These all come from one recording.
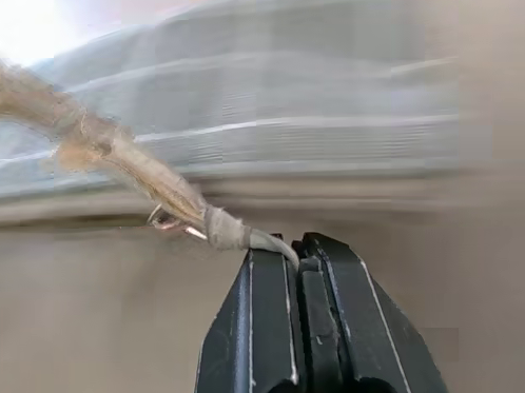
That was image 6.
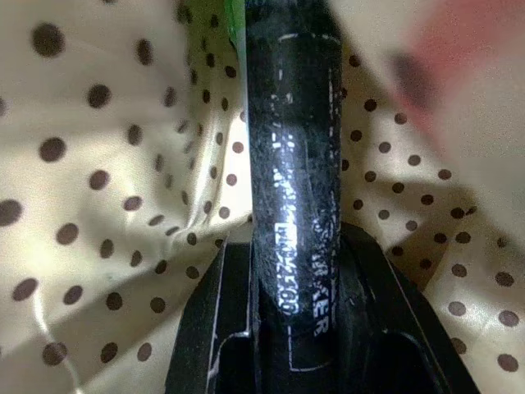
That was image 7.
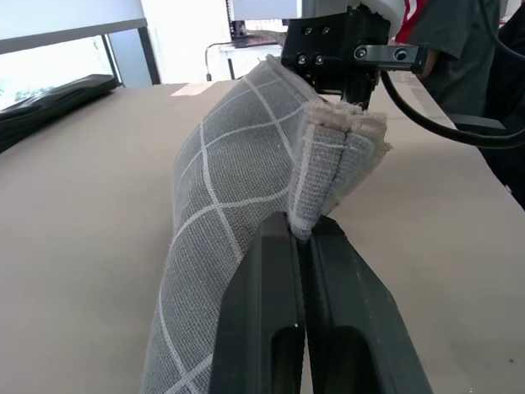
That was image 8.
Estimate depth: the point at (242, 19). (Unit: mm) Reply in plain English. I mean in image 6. Roughly 156 mm.
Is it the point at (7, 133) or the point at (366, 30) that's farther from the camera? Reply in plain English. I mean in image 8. The point at (7, 133) lies farther out.
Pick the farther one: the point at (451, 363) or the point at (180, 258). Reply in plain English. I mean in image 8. It's the point at (451, 363).
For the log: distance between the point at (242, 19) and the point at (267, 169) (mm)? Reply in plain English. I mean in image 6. Roughly 78 mm in a straight line.
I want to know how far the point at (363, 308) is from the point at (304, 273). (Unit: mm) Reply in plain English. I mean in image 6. Around 12 mm, point to point.
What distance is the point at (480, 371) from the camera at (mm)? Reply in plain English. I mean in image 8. The camera is 132 mm from the point at (480, 371).
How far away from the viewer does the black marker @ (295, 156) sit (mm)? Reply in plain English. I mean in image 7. Roughly 63 mm from the viewpoint.
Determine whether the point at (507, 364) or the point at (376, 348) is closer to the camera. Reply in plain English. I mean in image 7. Closer: the point at (376, 348)
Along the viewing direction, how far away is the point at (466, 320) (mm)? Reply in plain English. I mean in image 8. 150 mm or so.
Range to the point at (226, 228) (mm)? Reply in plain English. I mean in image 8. 112 mm, roughly.
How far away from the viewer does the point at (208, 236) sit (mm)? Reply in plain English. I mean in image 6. It's about 91 mm away.
